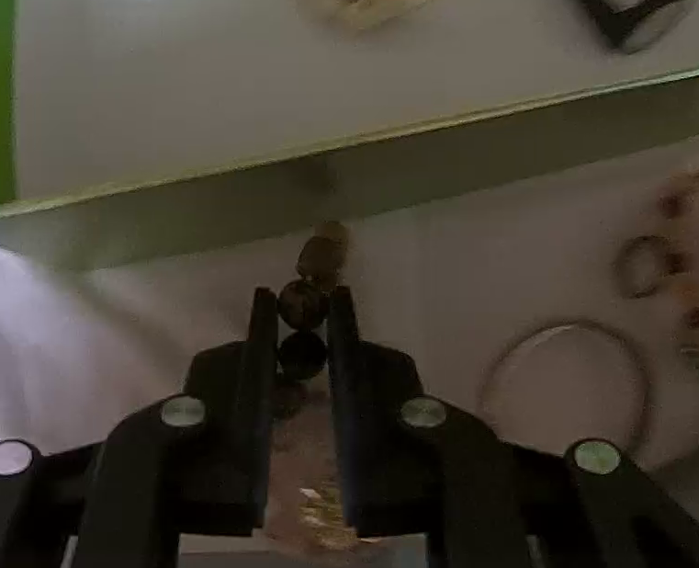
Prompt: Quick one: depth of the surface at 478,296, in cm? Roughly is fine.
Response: 17 cm

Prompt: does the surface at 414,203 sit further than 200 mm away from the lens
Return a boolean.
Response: False

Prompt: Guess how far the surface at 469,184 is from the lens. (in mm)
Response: 157 mm

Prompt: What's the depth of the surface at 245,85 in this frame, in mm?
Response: 172 mm

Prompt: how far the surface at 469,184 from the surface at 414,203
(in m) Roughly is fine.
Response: 0.02 m

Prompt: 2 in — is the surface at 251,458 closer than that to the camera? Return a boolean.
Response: False

